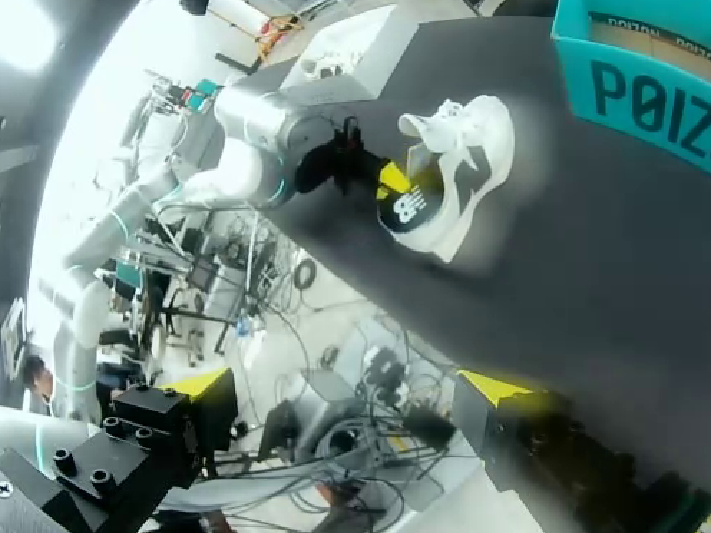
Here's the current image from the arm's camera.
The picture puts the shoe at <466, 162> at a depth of 14.8 inches.
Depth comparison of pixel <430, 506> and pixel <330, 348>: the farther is pixel <330, 348>.
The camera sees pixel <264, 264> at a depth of 85.3 inches.
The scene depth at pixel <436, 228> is 15.3 inches.
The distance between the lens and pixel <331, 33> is 30.2 inches.
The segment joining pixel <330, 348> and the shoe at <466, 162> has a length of 53.9 inches.
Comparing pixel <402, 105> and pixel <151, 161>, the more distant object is pixel <151, 161>.
